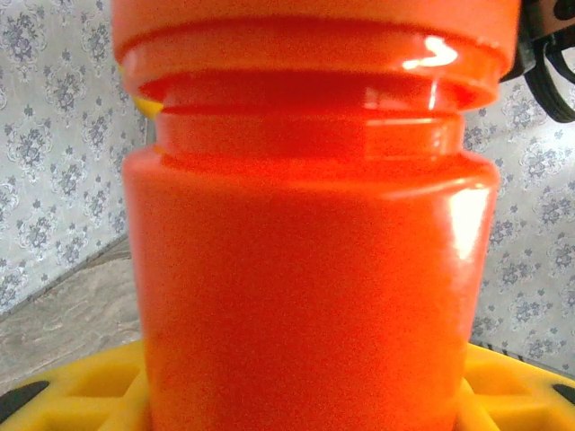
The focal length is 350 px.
Q1. Is pixel 316,409 further away from the camera than pixel 40,358? Reply YES or NO.
A1. NO.

Q2. What's the range from the camera to pixel 369,349? A rough figure will do. Say it as you would aloud.
A2. Five centimetres.

Q3. depth of pixel 57,218
A rough figure will do. Say it as you would aloud.
A3. Fifty-three centimetres.

